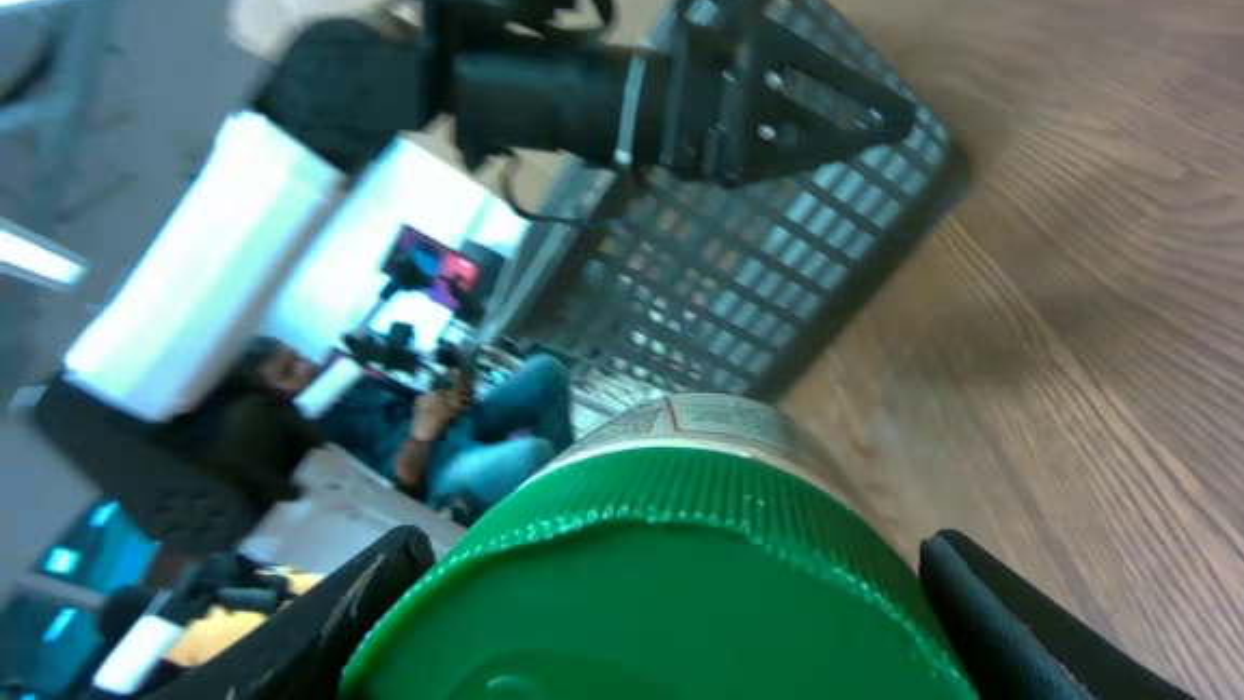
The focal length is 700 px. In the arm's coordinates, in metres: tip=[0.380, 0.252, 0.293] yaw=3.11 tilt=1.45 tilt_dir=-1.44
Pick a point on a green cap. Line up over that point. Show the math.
Green cap: pixel (670, 573)
Going straight down, the gripper lands: below the image
Offset right in the image ~ 0.019 m
Offset up in the image ~ -0.017 m, after correcting for the viewing angle (in raw pixels, the point is above the landing spot)
Image right, in the arm's axes = (cos(yaw), sin(yaw)) = (cos(3.11), sin(3.11)) = (-1.000, 0.032)
Image up, in the arm's axes = (-sin(yaw), cos(yaw)) = (-0.032, -1.000)
Move = offset right * image right + offset up * image up = 0.019 * (-1.000, 0.032) + (-0.017) * (-0.032, -1.000) = (-0.018, 0.018) m
New position = tip + move = (0.380, 0.252) + (-0.018, 0.018) = (0.362, 0.270) m
Length of the move = sqrt((-0.018)**2 + 0.018**2) = 0.025 m
Lined up to begin with (within 0.02 m)? 0.025 >= 0.02, so no
